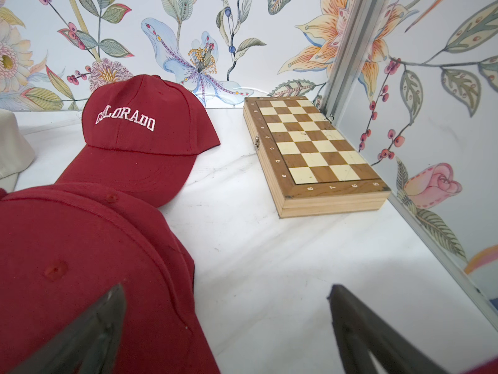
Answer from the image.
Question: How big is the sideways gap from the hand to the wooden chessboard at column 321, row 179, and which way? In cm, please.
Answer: 10.6 right

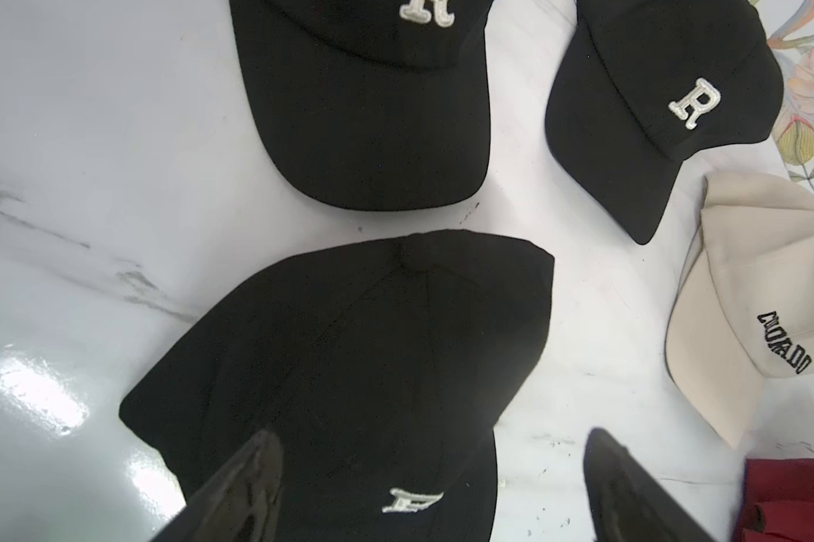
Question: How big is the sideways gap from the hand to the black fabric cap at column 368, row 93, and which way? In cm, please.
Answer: 3.8 left

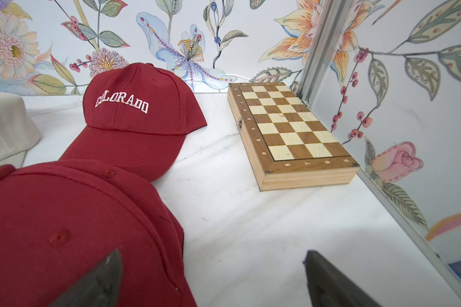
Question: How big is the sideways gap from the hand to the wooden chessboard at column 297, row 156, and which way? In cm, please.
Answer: 10.6 right

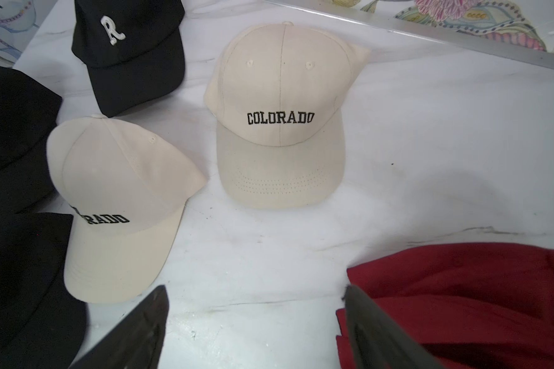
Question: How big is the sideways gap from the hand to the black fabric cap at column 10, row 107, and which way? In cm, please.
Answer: 36.6 left

